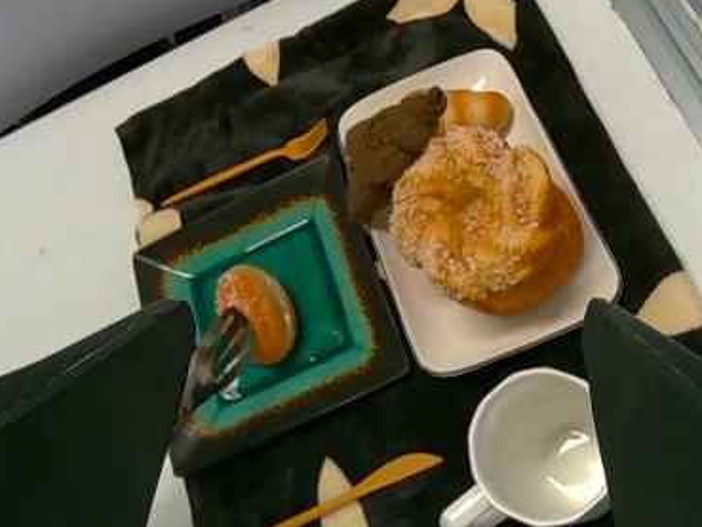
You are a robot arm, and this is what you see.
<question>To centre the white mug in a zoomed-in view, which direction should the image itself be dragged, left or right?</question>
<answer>left</answer>
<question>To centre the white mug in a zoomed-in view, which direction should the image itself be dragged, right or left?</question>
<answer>left</answer>
